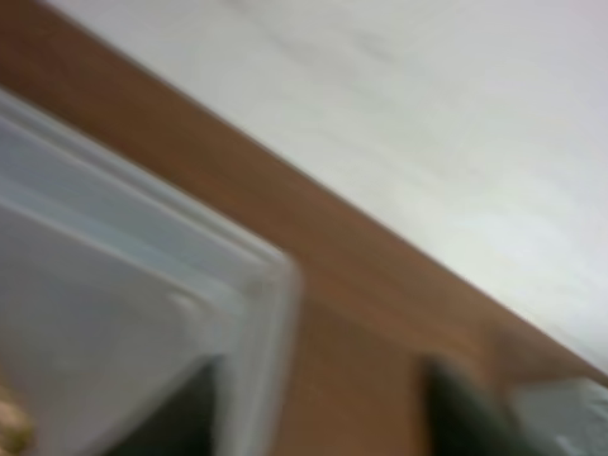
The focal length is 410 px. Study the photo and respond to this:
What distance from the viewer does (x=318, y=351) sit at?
1.303 ft

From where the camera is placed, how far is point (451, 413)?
7.3cm

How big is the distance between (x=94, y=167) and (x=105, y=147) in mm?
111

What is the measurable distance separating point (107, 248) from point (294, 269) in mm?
175

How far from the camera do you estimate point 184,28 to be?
15.16 inches

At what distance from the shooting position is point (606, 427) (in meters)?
0.458

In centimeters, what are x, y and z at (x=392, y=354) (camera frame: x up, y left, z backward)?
(-13.9, -9.7, -44.9)

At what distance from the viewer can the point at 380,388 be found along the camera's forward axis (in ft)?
1.380

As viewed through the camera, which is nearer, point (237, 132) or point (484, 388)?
point (237, 132)

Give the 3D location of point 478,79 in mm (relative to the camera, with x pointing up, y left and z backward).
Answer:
(133, -156, -359)

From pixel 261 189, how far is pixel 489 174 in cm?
24.8

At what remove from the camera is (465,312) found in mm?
555

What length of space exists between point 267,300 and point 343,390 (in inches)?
5.96

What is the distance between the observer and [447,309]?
53.6 cm

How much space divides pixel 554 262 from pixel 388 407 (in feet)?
0.999

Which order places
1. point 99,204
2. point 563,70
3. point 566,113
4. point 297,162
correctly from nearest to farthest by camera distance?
1. point 99,204
2. point 563,70
3. point 566,113
4. point 297,162

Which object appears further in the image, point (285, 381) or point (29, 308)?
point (285, 381)

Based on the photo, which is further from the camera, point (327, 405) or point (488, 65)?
point (327, 405)

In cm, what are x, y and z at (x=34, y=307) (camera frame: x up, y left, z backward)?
(-5.3, 17.8, -27.9)

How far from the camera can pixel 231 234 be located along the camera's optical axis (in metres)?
0.284

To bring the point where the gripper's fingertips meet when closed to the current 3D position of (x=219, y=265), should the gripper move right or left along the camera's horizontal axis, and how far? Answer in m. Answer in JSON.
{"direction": "left", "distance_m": 0.068}

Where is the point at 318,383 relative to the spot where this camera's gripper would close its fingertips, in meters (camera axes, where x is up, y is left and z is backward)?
(-0.111, -0.010, -0.287)

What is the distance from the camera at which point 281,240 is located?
42.9 cm

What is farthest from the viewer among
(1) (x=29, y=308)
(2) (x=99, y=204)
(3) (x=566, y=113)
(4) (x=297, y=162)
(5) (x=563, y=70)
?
(4) (x=297, y=162)

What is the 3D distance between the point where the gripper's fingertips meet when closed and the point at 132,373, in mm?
247

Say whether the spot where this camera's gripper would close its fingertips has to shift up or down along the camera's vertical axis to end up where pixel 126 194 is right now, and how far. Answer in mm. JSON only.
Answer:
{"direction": "up", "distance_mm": 56}

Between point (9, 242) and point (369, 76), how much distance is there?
1.039ft
